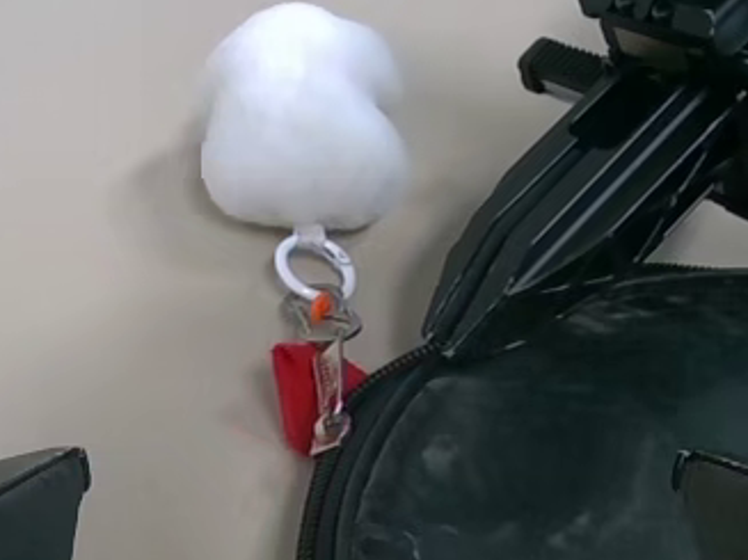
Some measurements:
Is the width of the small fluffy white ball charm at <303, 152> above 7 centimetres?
No.
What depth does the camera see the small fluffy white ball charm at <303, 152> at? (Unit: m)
~0.227 metres.
